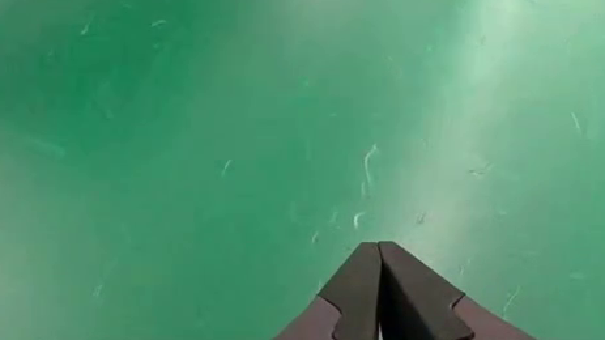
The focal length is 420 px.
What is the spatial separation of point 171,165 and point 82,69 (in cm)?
6.9

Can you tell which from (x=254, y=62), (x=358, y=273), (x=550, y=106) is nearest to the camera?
(x=358, y=273)

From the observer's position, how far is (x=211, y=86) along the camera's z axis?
7.26 inches

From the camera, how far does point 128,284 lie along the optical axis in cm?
14.1

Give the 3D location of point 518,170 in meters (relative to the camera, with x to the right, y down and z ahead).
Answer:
(0.081, 0.000, 0.152)

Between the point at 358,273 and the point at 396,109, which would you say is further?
the point at 396,109

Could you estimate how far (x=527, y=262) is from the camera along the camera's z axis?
0.13 m

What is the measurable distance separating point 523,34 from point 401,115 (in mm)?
76

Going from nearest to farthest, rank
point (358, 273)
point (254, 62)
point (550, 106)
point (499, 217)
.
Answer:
point (358, 273) < point (499, 217) < point (550, 106) < point (254, 62)

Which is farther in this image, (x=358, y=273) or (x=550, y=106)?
(x=550, y=106)

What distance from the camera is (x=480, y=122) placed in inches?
6.48

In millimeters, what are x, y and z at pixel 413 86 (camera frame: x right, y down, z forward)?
(47, -35, 176)

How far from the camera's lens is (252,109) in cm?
17.6

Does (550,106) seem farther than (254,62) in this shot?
No

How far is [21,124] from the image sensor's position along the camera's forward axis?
18.0 cm

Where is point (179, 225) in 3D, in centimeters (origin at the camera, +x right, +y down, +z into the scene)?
(-4.2, 2.0, 15.1)

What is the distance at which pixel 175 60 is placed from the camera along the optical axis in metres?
0.19

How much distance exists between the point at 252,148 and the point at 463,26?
11.4 cm

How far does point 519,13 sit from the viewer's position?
0.643 ft

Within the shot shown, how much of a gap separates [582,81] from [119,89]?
19.7 centimetres

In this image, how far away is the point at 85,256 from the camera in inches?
5.82

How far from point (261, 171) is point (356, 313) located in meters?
0.10

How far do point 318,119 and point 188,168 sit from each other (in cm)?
5.3
